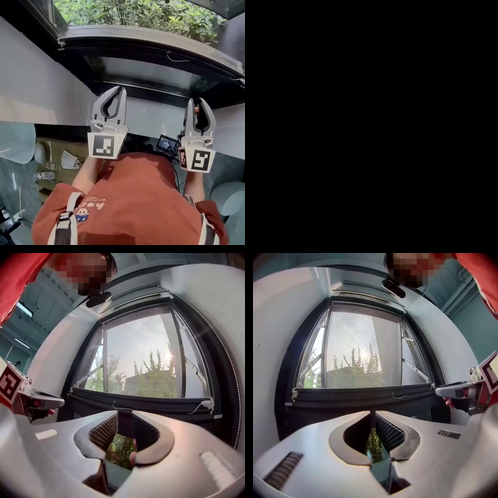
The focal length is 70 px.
The dark horizontal bar at pixel (162, 405) lies at roughly 173 mm from the camera.
Of the point at (165, 395) and the point at (114, 334), the more remote from the camera is the point at (114, 334).
Judging by eye, the point at (135, 311) is 501 mm from the camera.
From the camera's viewpoint, the closer of the point at (158, 387) and the point at (114, 346) is the point at (158, 387).
The distance between the camera and the point at (64, 328) comes out to 374 mm.
